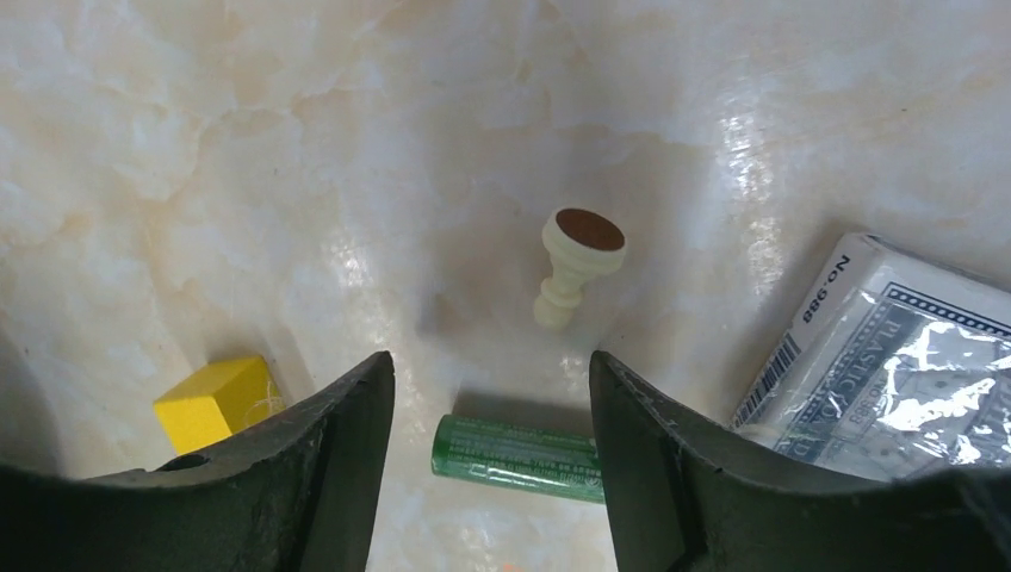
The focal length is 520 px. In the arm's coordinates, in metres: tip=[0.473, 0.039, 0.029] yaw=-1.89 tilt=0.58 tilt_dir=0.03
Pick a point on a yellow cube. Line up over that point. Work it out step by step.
Yellow cube: pixel (225, 398)
Going straight down, the gripper lands at: (498, 349)
Error right in the picture ≈ -0.081 m
Error up in the picture ≈ -0.016 m
Picture right, in the arm's axes = (cos(yaw), sin(yaw)) = (cos(-1.89), sin(-1.89)) = (-0.314, -0.949)
Picture up, in the arm's axes = (-sin(yaw), cos(yaw)) = (0.949, -0.314)
Move = error right · picture right + error up · picture up = -0.081 · (-0.314, -0.949) + (-0.016) · (0.949, -0.314) = (0.010, 0.082) m
Goal = tip + move = (0.473, 0.039) + (0.010, 0.082) = (0.483, 0.121) m
Length of the move = √(0.010² + 0.082²) = 0.083 m
Lined up before moving (within 0.02 m)? 0.083 ≥ 0.02, so no
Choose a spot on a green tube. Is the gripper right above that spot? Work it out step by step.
Green tube: pixel (485, 452)
Going straight down, the gripper lands at: (498, 349)
Error right in the picture ≈ 0.000 m
Error up in the picture ≈ -0.028 m
Picture right, in the arm's axes = (cos(yaw), sin(yaw)) = (cos(-1.89), sin(-1.89)) = (-0.314, -0.949)
Picture up, in the arm's axes = (-sin(yaw), cos(yaw)) = (0.949, -0.314)
Move = error right · picture right + error up · picture up = 0.000 · (-0.314, -0.949) + (-0.028) · (0.949, -0.314) = (-0.027, 0.009) m
Goal = tip + move = (0.473, 0.039) + (-0.027, 0.009) = (0.446, 0.048) m
Length of the move = √((-0.027)² + 0.009²) = 0.028 m
Lined up (within 0.02 m)? 0.028 ≥ 0.02, so no
